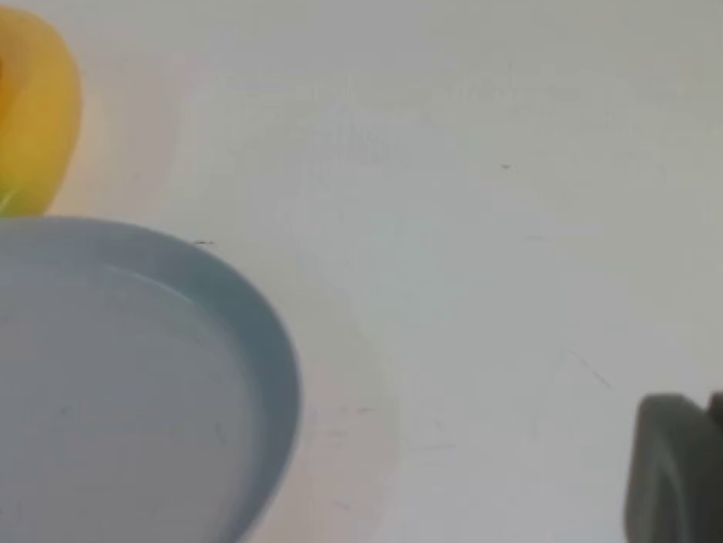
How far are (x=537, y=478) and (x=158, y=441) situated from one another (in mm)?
128

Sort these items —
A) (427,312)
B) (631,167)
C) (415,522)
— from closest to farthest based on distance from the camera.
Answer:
(415,522) < (427,312) < (631,167)

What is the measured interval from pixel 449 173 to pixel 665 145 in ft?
0.389

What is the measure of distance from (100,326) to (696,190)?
28.6cm

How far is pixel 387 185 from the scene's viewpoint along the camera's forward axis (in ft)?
1.445

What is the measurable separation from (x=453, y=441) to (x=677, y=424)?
0.223m

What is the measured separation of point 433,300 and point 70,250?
0.145m

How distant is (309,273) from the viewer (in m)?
0.388

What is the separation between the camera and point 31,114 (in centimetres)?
38.5

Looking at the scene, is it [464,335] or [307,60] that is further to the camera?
[307,60]

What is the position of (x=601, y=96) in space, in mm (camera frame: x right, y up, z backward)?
(132, 96, -519)

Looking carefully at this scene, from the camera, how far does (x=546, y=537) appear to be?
299 mm

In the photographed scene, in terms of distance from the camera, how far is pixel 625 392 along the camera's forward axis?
0.350 m

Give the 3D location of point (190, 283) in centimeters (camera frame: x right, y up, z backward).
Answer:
(-6.5, -0.4, -35.7)

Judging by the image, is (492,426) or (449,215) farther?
(449,215)

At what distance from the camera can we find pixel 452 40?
21.97 inches

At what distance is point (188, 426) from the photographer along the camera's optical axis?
0.314 meters

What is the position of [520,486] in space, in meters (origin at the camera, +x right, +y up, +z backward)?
(0.053, -0.072, -0.313)

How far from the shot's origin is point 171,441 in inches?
12.19

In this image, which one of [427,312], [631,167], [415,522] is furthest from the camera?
[631,167]

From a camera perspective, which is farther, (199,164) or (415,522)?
(199,164)

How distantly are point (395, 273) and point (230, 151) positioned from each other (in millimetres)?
114

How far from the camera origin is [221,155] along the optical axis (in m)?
0.449
